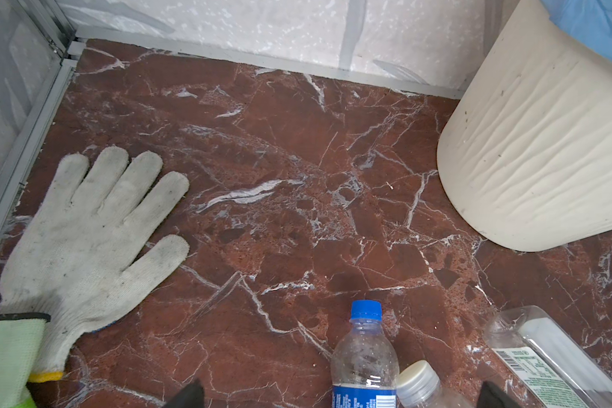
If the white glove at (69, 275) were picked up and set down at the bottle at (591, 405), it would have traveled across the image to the right.
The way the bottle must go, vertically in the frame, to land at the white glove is up.
